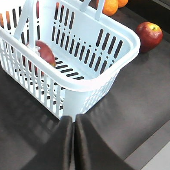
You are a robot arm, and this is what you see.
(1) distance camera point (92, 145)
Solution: 8.4 cm
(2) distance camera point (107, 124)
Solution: 44.7 cm
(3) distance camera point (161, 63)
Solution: 61.3 cm
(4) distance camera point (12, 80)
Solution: 47.6 cm
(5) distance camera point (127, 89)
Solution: 52.2 cm
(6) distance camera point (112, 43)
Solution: 45.8 cm
